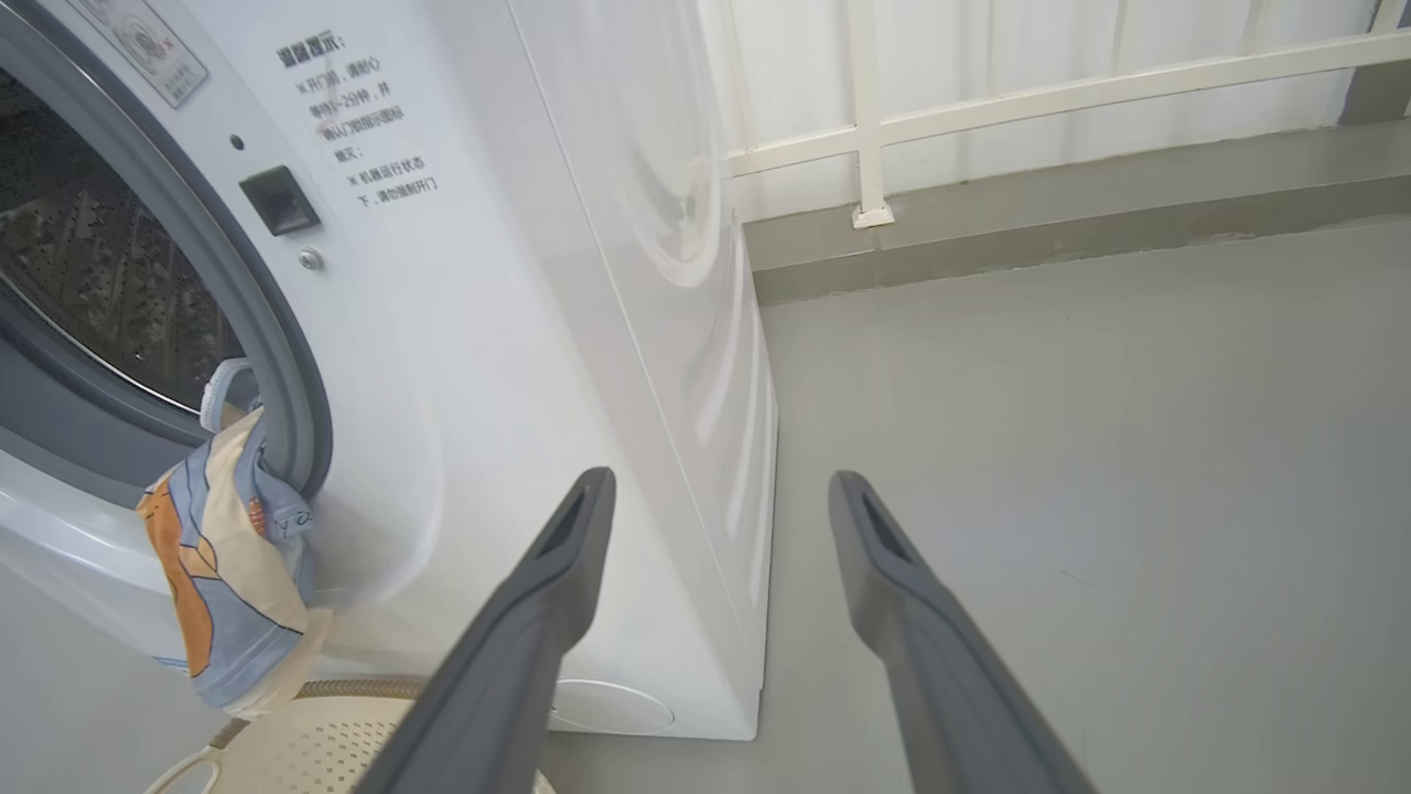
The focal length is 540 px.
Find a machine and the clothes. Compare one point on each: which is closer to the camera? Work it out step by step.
Machine: at (572, 275), depth ≈ 18.5 cm
Clothes: at (221, 572), depth ≈ 28.3 cm
Comparison: 18.5 < 28.3
Answer: machine
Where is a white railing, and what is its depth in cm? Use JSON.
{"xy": [871, 133], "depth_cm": 77.0}
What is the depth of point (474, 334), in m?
0.181
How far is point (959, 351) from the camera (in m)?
0.686
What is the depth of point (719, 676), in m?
0.323
